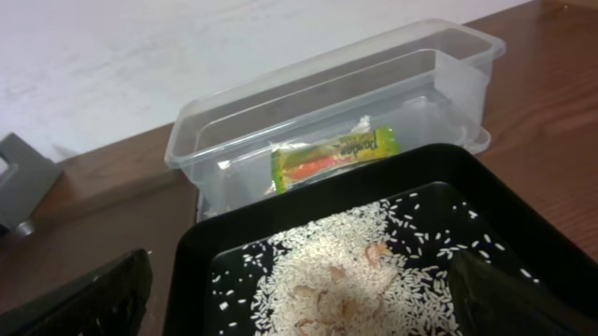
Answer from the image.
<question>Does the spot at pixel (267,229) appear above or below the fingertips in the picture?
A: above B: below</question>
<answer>A</answer>
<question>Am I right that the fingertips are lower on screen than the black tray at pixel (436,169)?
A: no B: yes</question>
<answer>B</answer>
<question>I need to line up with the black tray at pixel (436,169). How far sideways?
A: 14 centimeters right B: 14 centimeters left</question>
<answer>A</answer>
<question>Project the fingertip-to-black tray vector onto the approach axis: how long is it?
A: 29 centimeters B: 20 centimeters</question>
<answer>B</answer>
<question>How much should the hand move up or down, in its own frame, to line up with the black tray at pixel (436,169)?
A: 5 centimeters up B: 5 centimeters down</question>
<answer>B</answer>
